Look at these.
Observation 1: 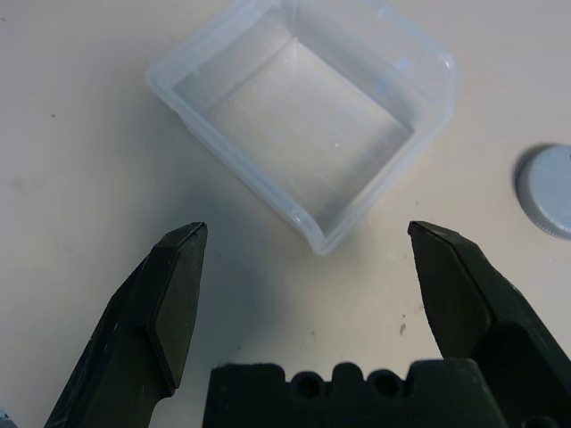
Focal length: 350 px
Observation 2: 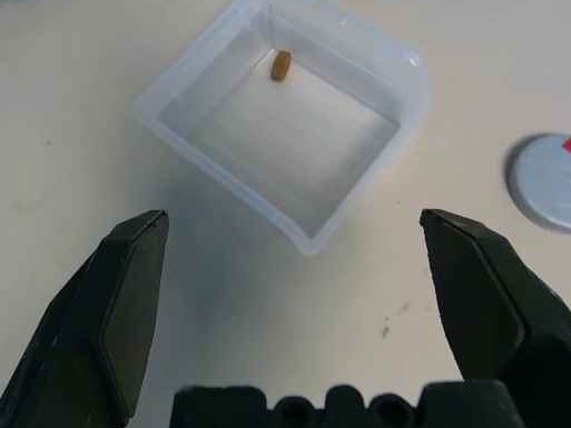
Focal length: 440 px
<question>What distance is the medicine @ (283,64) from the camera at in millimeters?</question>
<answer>Depth: 243 millimetres.</answer>
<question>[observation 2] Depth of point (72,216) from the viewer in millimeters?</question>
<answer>It's roughly 227 millimetres from the lens.</answer>
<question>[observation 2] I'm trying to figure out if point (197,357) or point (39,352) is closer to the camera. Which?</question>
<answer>Point (39,352) is closer.</answer>
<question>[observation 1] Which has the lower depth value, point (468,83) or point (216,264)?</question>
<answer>That would be point (216,264).</answer>
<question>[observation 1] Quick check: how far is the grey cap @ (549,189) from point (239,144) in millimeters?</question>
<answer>Roughly 156 millimetres in a straight line.</answer>
